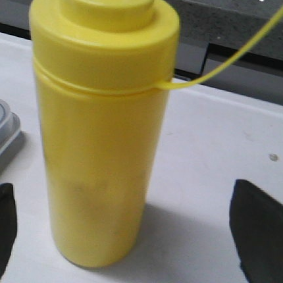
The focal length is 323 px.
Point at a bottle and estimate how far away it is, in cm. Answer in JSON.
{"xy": [103, 118], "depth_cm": 12.8}
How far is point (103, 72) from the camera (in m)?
0.114
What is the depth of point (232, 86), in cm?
39.5
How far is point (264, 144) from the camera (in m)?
0.324
